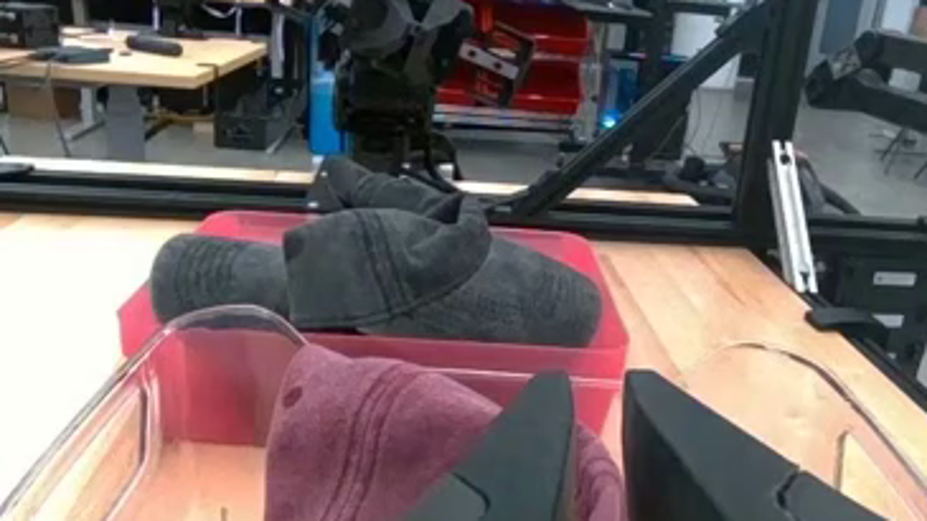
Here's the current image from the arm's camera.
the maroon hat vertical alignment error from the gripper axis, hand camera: down 82 mm
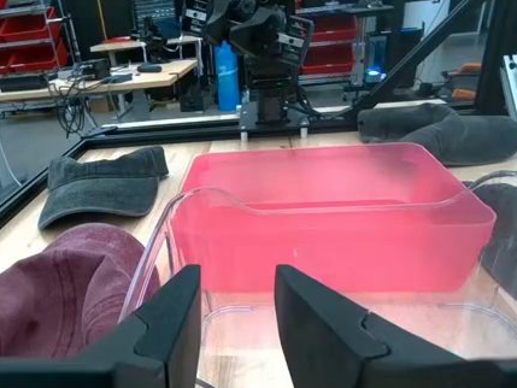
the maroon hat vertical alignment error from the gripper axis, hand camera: down 116 mm
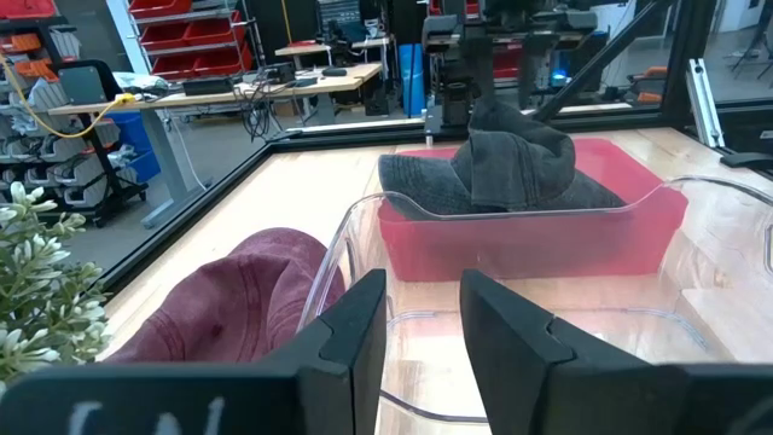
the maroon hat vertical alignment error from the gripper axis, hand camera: down 117 mm
